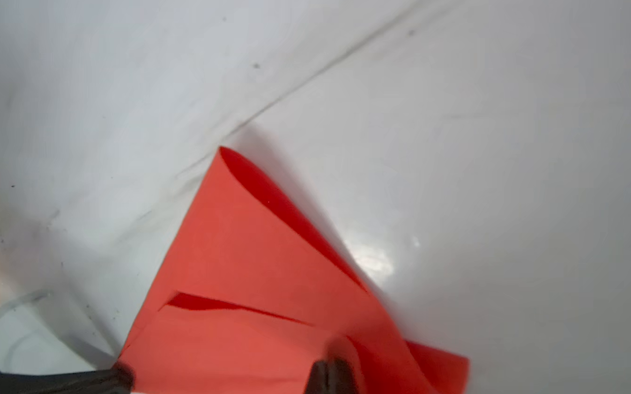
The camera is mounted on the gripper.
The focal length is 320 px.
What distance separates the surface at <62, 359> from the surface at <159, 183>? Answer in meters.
Around 0.193 meters.
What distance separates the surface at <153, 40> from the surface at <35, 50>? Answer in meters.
Around 0.072 meters.
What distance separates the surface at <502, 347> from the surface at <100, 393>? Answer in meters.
Around 0.179 meters.
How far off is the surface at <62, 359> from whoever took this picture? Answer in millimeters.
221 millimeters or so.
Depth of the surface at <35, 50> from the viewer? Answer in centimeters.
It's about 12.8 centimeters away.
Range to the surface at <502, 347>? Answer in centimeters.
It's 6.9 centimeters away.
